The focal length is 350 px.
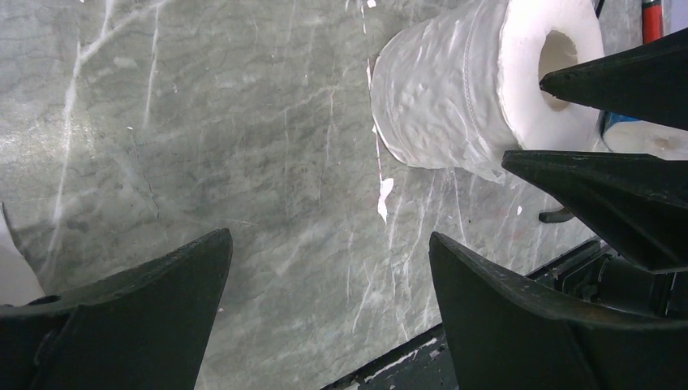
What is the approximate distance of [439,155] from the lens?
218mm

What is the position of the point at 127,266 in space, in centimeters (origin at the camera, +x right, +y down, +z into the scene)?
(-10.7, 3.5, 17.3)

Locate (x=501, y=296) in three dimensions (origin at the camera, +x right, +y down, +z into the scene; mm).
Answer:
(38, 24, 83)

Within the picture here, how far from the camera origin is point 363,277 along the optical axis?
25.3 centimetres

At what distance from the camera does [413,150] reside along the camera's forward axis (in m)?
0.234

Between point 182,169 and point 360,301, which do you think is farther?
point 360,301

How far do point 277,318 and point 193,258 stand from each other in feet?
0.401

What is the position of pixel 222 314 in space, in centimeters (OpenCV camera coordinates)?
(-6.9, 6.7, 20.0)

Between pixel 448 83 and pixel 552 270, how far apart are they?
0.321 m

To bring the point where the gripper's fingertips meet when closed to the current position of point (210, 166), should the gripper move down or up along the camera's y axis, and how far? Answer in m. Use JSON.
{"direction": "up", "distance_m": 0.034}

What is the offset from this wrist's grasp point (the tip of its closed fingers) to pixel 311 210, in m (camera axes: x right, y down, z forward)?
(-0.014, -0.009, 0.077)

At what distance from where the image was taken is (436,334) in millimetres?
302

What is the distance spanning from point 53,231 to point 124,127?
56mm

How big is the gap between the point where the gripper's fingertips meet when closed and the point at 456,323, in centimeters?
6.0

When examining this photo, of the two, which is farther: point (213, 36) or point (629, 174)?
point (213, 36)

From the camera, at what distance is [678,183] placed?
0.385ft

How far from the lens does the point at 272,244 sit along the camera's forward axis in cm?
21.3

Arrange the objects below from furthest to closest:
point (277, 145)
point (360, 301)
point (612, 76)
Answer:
point (360, 301)
point (277, 145)
point (612, 76)

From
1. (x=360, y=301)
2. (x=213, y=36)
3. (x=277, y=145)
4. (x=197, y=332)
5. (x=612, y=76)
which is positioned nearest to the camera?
(x=197, y=332)

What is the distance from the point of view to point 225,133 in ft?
0.632

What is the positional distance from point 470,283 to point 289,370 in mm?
168

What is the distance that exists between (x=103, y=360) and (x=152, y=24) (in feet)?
0.525

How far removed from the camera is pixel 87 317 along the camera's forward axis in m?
0.065

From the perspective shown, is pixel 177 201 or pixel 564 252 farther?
pixel 564 252

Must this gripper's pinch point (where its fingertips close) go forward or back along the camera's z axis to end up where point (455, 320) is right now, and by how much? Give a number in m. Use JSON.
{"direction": "back", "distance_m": 0.033}

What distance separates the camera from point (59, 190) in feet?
0.510
